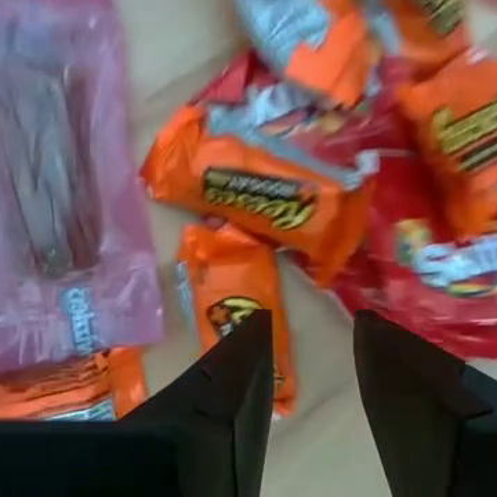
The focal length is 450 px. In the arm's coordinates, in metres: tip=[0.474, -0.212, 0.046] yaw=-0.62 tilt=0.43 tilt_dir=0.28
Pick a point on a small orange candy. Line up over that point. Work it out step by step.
Small orange candy: at (232, 311)
Where the gripper would land: (273, 310)
Offset right in the picture ≈ -0.014 m
Offset up in the picture ≈ 0.000 m
Picture right, in the arm's axes = (cos(yaw), sin(yaw)) = (cos(-0.62), sin(-0.62)) = (0.814, -0.581)
Picture up, in the arm's axes = (-sin(yaw), cos(yaw)) = (0.581, 0.814)
Move = offset right × picture right + offset up × picture up = -0.014 × (0.814, -0.581) + 0.000 × (0.581, 0.814) = (-0.011, 0.008) m
New position = tip + move = (0.474, -0.212) + (-0.011, 0.008) = (0.463, -0.204) m
Distance to move = √((-0.011)² + 0.008²) = 0.014 m
Lined up to begin with (within 0.02 m)? 0.014 < 0.02, so yes
